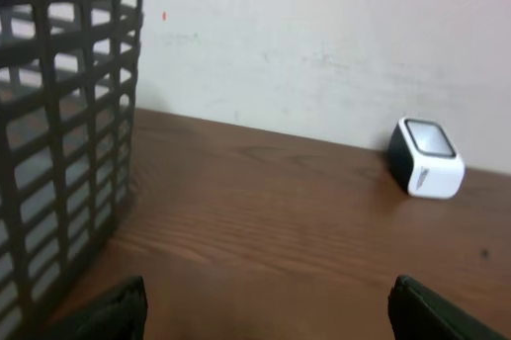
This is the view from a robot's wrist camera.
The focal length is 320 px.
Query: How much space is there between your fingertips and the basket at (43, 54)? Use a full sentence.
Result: The Euclidean distance from the gripper fingertips to the basket is 14.5 cm.
